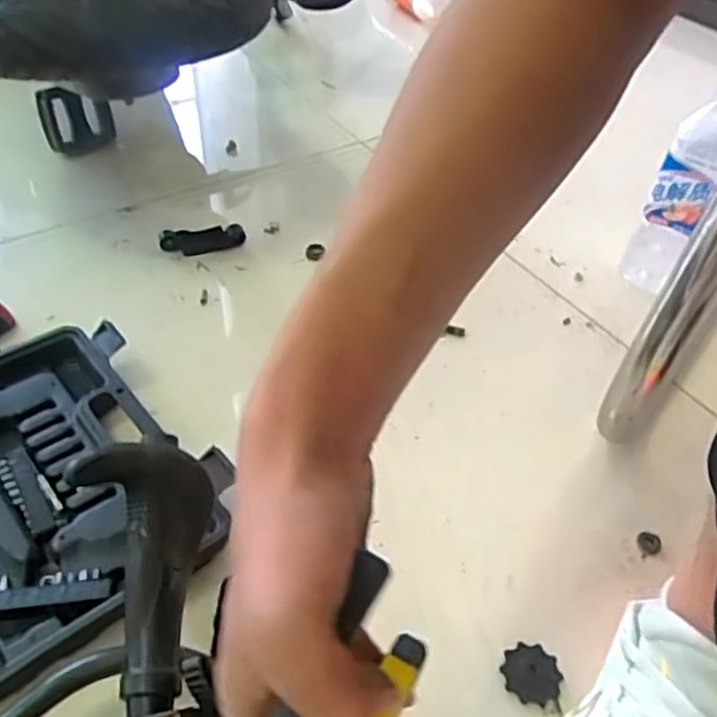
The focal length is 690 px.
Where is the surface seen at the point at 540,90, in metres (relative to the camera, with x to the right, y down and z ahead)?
(0.066, -0.097, 0.251)

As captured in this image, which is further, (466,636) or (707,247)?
(466,636)

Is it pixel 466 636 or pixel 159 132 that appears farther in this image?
pixel 159 132

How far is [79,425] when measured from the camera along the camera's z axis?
0.50m

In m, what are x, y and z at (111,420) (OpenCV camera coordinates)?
(-0.191, 0.048, 0.536)

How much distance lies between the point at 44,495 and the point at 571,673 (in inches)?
13.98

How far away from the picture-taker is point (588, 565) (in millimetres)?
471

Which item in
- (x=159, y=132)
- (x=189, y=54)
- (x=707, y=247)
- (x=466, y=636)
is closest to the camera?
(x=707, y=247)

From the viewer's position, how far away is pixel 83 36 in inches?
21.41

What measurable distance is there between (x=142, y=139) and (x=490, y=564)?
2.148 ft

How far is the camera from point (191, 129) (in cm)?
120.1

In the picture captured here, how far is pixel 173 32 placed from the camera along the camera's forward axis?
54.9cm

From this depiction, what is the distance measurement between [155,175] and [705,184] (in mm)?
567

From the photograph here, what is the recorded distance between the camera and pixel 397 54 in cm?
123.6

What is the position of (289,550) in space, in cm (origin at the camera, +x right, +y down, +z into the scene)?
(-2.0, 5.7, 20.5)

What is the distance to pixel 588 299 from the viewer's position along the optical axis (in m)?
0.67

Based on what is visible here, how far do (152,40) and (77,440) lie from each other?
31.9cm

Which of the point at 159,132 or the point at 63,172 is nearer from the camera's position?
the point at 63,172

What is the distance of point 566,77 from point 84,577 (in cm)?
37.9

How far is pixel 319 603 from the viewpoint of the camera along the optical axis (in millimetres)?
197

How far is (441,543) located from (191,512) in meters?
0.18

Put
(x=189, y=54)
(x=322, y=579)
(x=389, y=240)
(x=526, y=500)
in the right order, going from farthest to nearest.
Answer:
(x=189, y=54)
(x=526, y=500)
(x=389, y=240)
(x=322, y=579)

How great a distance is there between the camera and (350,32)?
1.24 meters
